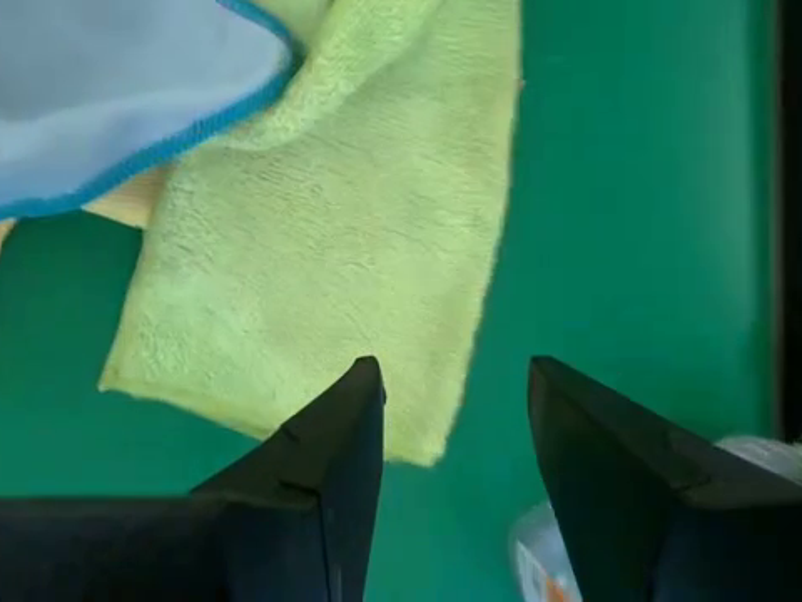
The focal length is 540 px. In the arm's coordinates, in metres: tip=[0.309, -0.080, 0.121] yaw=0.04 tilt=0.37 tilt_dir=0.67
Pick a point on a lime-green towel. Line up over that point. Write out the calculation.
Lime-green towel: at (319, 258)
Spot straight below the gripper: (340, 307)
Offset right in the picture ~ -0.008 m
Offset up in the picture ~ 0.020 m
Picture right, in the arm's axes = (cos(yaw), sin(yaw)) = (cos(0.04), sin(0.04)) = (0.999, 0.040)
Picture up, in the arm's axes = (-sin(yaw), cos(yaw)) = (-0.040, 0.999)
Move = offset right * picture right + offset up * picture up = -0.008 * (0.999, 0.040) + 0.020 * (-0.040, 0.999) = (-0.009, 0.020) m
Goal = tip + move = (0.309, -0.080) + (-0.009, 0.020) = (0.300, -0.060) m
Length of the move = sqrt((-0.009)**2 + 0.020**2) = 0.022 m
Lined up to begin with (within 0.02 m)? 0.022 >= 0.02, so no
